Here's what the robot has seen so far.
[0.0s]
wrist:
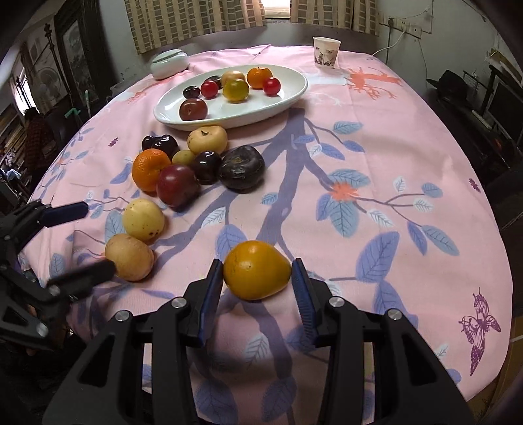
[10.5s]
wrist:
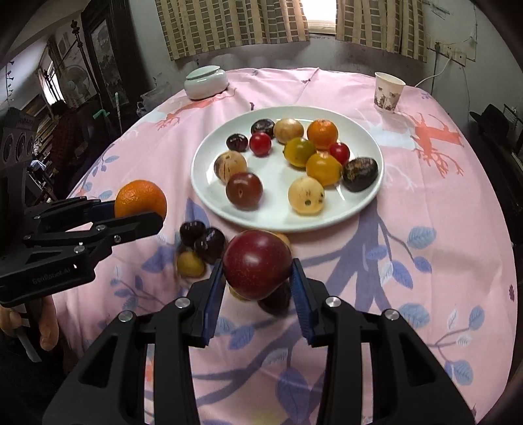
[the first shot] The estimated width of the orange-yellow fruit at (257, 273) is 3.8 centimeters.
